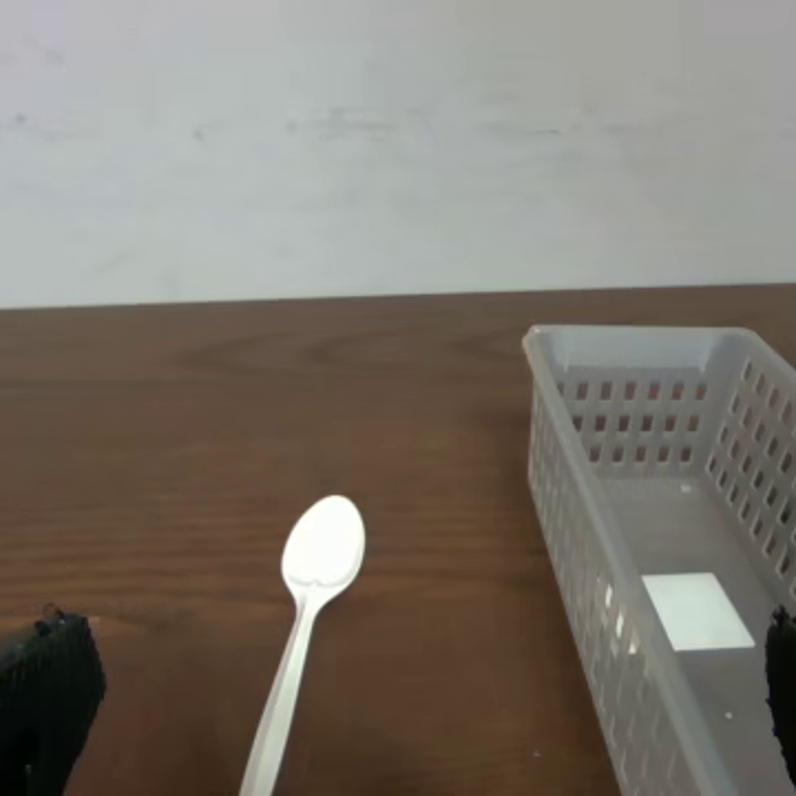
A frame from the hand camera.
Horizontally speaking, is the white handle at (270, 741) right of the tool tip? No
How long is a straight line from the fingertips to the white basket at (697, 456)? Approx. 35.5 cm
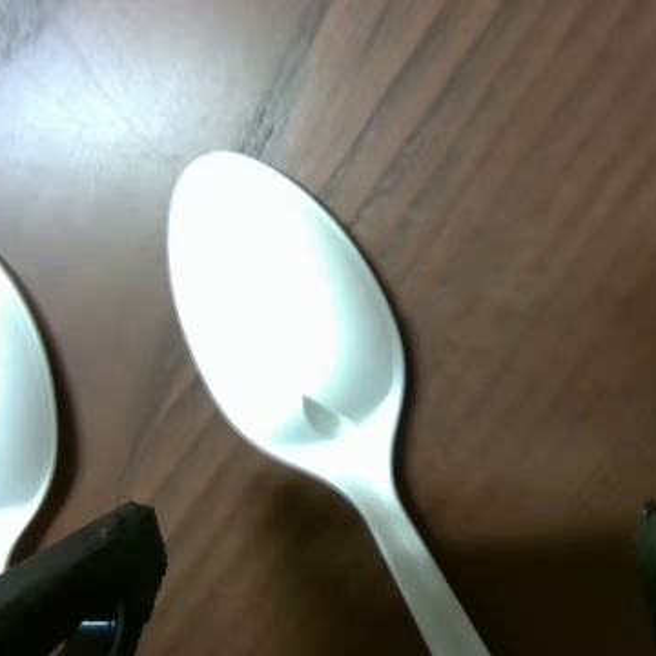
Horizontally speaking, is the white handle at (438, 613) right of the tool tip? Yes
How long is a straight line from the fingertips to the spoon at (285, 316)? Approx. 4.4 cm
